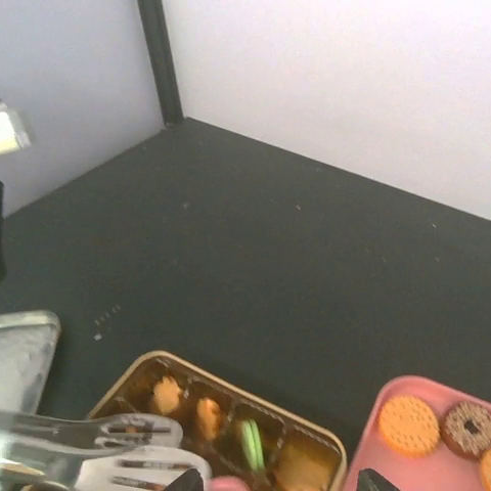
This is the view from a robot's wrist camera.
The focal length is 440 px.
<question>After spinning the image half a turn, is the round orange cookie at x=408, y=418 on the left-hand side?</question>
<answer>yes</answer>
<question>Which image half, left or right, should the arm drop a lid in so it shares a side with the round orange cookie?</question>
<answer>right</answer>
